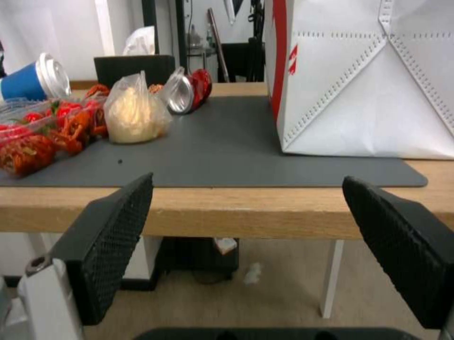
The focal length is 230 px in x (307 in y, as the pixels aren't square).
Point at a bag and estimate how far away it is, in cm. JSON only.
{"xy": [137, 116], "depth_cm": 31.3}
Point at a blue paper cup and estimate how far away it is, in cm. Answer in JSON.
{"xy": [41, 80], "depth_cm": 49.8}
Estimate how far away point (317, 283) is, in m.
1.160
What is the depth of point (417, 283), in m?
0.077
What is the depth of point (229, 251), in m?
1.245
